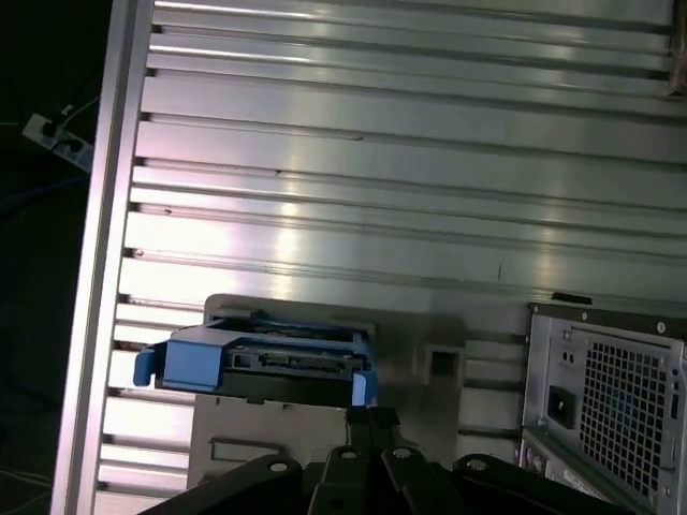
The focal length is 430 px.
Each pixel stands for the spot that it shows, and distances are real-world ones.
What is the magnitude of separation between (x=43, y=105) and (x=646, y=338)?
58.22 inches

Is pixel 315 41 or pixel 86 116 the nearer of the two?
pixel 315 41

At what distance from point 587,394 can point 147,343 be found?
0.342 metres

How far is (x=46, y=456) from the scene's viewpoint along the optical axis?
118.8cm

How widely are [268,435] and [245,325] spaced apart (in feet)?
0.332

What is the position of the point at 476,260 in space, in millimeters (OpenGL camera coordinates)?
(115, 2, -361)

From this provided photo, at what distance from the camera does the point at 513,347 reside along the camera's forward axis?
1.174 feet

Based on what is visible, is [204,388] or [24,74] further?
[24,74]

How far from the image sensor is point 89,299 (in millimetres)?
364

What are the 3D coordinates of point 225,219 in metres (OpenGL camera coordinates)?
(-0.099, 0.037, -0.368)

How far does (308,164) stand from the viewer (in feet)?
1.205

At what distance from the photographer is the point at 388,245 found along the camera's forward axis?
1.191 feet

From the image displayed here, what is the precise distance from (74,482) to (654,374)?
43.7 centimetres

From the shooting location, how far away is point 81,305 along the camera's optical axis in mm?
363

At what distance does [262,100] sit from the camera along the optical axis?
1.216 ft

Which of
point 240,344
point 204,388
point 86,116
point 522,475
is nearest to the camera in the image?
point 522,475

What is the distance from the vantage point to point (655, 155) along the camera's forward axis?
1.192 feet

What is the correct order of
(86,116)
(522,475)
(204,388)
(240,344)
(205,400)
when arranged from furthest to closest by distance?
(86,116)
(205,400)
(240,344)
(204,388)
(522,475)

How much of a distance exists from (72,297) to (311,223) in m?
1.114

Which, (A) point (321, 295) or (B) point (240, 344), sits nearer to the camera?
(B) point (240, 344)

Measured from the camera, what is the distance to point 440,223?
0.363 metres

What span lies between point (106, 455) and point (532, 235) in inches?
16.09

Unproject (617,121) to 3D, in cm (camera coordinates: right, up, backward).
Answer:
(24.0, 12.2, -36.5)
